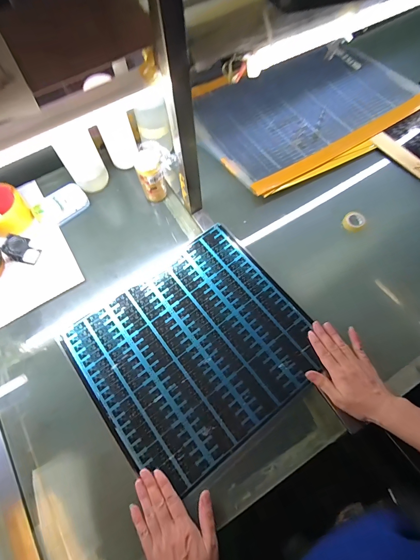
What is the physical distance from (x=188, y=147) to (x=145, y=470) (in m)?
0.516

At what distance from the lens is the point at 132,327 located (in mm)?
550

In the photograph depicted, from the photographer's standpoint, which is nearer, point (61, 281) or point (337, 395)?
point (337, 395)

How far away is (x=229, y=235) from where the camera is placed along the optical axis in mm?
621

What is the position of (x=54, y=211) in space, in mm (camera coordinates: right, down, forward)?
(-332, -147, 636)

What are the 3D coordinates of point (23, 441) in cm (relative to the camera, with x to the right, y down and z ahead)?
(-30.6, 26.5, 49.0)

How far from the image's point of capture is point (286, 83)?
82.4 centimetres

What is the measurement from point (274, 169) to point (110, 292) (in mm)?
447

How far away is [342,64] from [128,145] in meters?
0.657

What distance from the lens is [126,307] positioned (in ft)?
1.855

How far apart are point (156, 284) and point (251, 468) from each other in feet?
1.152

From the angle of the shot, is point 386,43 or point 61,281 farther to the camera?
point 386,43

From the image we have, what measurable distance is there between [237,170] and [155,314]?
37.4cm

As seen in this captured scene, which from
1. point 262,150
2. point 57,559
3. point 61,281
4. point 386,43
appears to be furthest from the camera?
point 386,43

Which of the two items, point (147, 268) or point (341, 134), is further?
point (341, 134)

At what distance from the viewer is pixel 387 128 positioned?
0.738 m

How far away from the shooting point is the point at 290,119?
0.760m

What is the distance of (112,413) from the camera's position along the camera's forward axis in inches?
19.42

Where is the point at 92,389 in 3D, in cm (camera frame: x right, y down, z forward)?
(-20.2, 18.7, 50.9)

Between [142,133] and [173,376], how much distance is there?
0.529 metres

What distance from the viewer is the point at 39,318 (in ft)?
1.848

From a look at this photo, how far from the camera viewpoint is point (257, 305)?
558mm

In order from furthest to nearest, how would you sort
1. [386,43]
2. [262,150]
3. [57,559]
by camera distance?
1. [386,43]
2. [262,150]
3. [57,559]
